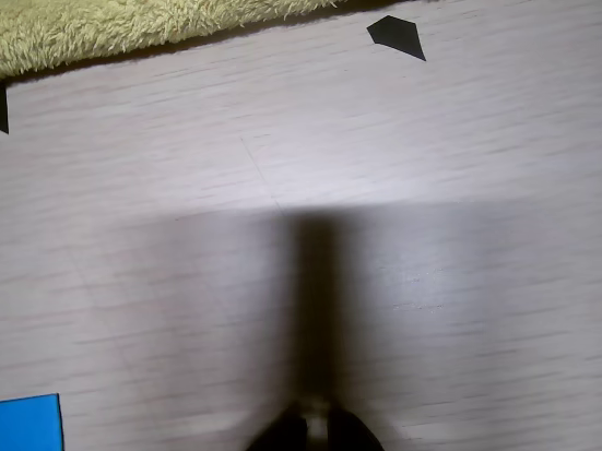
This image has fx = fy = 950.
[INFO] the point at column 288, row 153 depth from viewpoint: 0.19 meters
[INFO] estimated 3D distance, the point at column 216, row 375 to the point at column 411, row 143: 0.06 meters
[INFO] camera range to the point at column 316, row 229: 0.19 meters
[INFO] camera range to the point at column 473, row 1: 0.20 meters
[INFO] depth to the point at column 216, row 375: 0.19 meters
